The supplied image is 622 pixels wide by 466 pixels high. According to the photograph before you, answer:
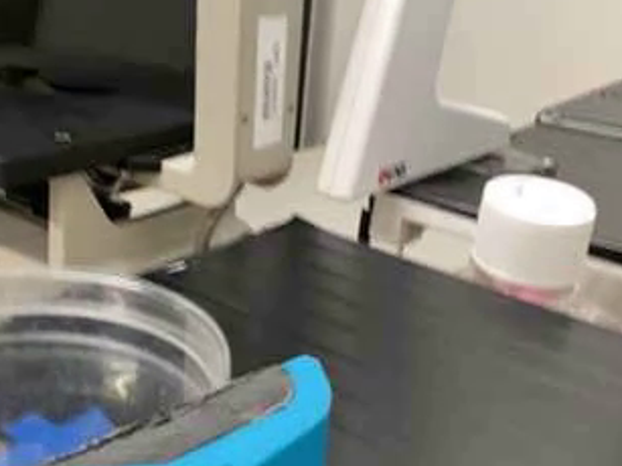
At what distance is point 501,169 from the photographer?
1.527 feet

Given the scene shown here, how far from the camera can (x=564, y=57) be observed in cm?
123.2

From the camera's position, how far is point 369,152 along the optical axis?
0.380m

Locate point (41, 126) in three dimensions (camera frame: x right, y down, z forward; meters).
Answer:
(-0.117, -0.046, 0.400)

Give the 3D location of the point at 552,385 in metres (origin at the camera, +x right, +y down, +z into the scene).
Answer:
(0.065, 0.041, 0.244)

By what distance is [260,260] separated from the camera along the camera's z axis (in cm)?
31.2

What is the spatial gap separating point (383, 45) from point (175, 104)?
0.134 m

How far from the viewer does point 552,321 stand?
0.285m

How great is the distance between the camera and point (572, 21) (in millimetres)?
1215

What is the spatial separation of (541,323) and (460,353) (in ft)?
0.127

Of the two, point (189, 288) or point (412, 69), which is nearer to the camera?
point (189, 288)

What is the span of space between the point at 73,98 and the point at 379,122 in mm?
172

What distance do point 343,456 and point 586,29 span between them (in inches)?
43.59

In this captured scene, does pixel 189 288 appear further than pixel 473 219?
No

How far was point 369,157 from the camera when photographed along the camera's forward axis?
0.380m

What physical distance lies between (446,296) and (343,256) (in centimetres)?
4.3

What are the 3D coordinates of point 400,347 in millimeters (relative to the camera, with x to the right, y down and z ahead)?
(25, 33, 258)

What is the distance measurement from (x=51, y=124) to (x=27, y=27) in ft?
2.684

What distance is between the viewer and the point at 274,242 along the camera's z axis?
331 millimetres

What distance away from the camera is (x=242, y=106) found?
36.3cm
